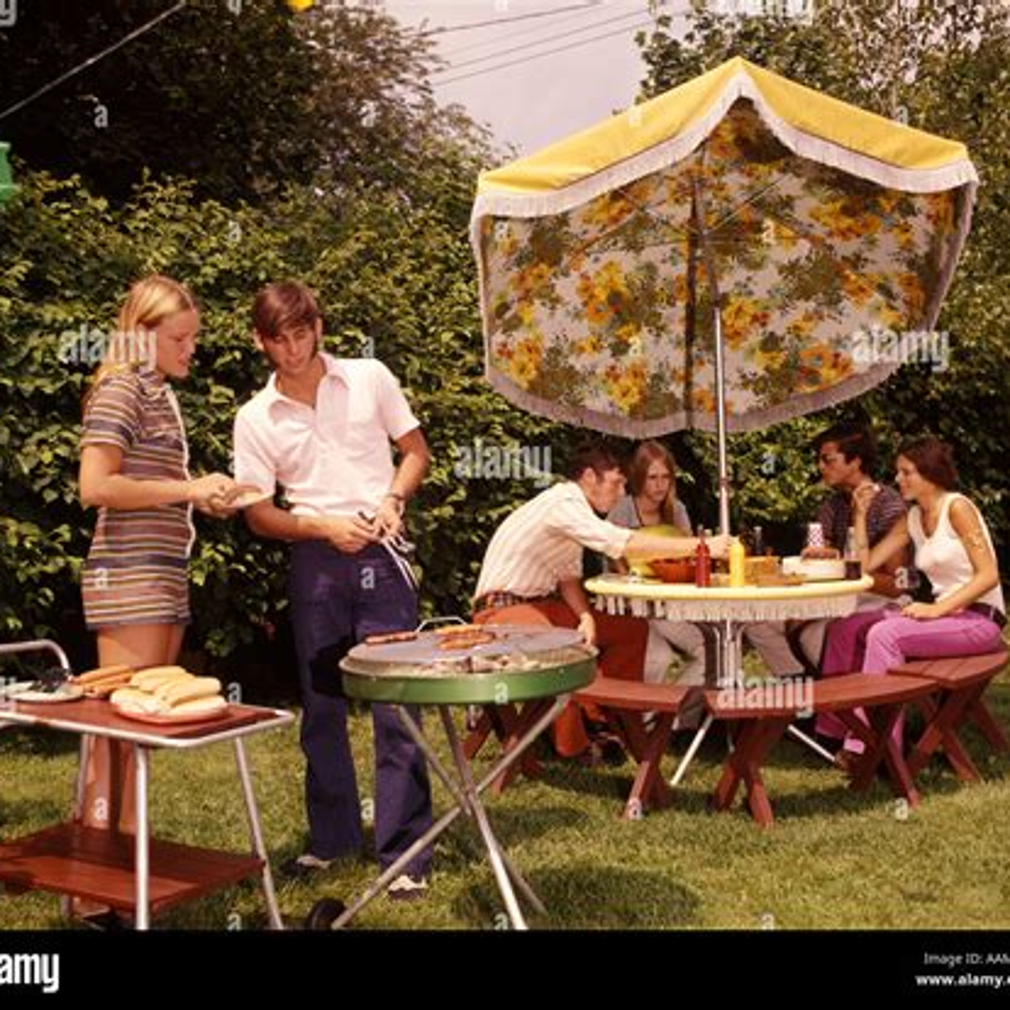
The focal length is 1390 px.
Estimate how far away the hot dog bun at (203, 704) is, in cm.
373.6
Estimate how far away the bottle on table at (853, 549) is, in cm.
646.9
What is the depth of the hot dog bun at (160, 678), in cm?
391.2
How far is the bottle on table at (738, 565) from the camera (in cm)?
620.7
